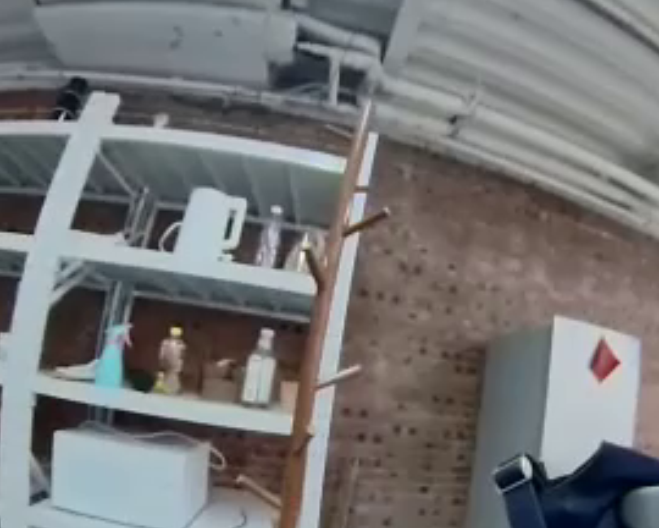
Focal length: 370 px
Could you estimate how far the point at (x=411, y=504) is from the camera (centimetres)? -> About 147.9 centimetres
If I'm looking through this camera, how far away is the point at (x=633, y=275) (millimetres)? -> About 1981 millimetres
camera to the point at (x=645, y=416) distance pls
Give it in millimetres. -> About 1678 millimetres
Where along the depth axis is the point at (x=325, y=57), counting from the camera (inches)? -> About 65.7 inches
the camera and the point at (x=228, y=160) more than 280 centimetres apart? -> No
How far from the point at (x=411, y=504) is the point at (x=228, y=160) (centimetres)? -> About 167.3 centimetres
